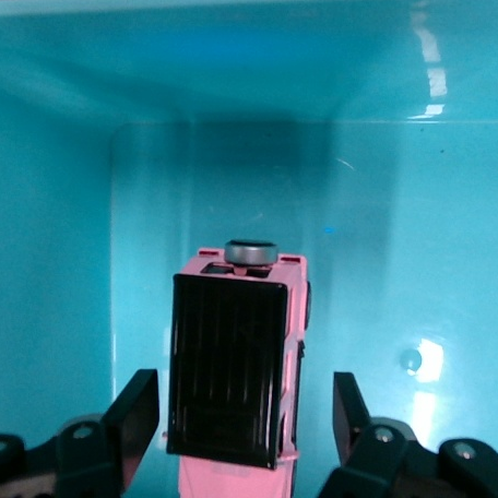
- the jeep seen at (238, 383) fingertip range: 19 mm
